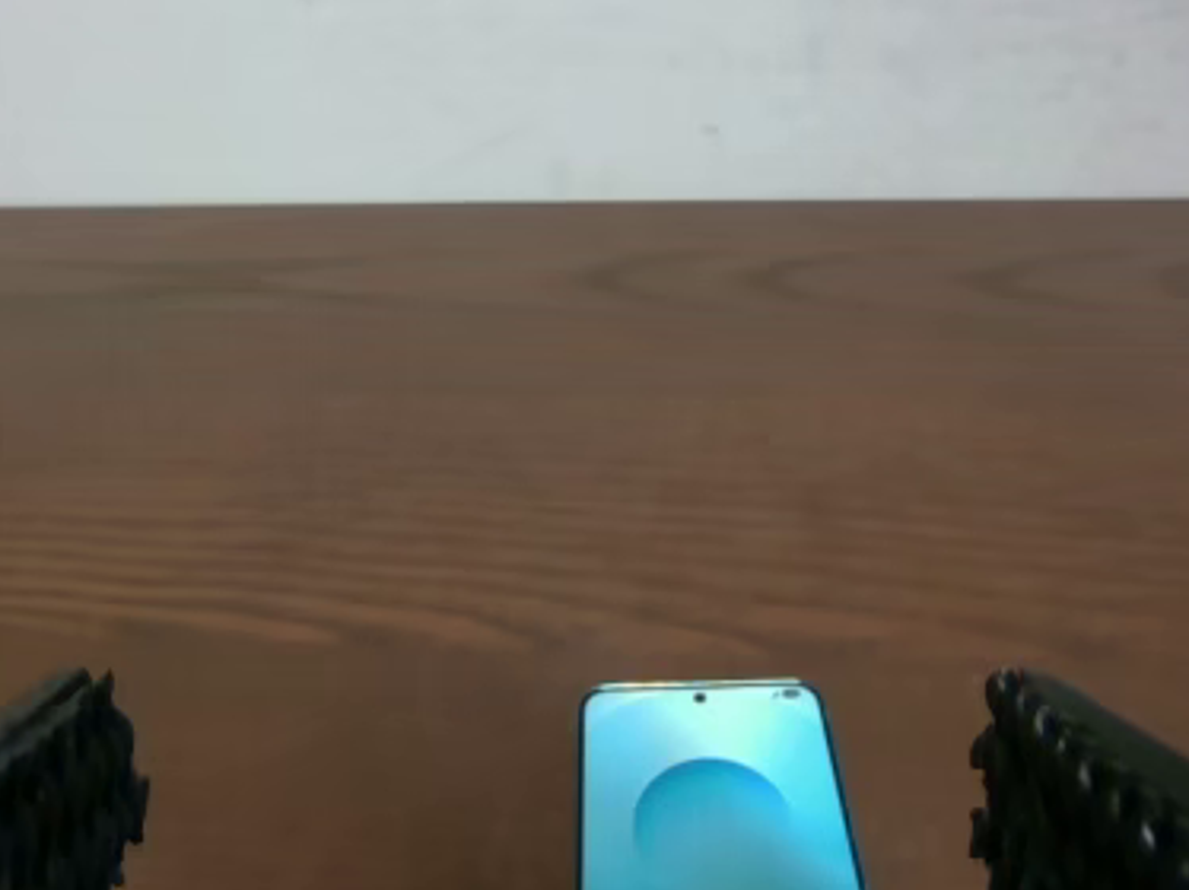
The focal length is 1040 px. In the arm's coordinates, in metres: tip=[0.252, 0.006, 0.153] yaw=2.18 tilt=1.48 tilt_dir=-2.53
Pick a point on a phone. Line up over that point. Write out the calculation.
Phone: pixel (716, 840)
Where the gripper would land: below the image
Gap right in the image ≈ 0.032 m
Gap up in the image ≈ 0.093 m
Image right, in the arm's axes = (cos(yaw), sin(yaw)) = (cos(2.18), sin(2.18)) = (-0.572, 0.820)
Image up, in the arm's axes = (-sin(yaw), cos(yaw)) = (-0.820, -0.572)
Move = gap right × image right + gap up × image up = 0.032 × (-0.572, 0.820) + 0.093 × (-0.820, -0.572) = (-0.095, -0.027) m
Goal = tip + move = (0.252, 0.006) + (-0.095, -0.027) = (0.157, -0.021) m
Length of the move = √((-0.095)² + (-0.027)²) = 0.099 m
Lined up before moving (within 0.02 m)? 0.099 ≥ 0.02, so no
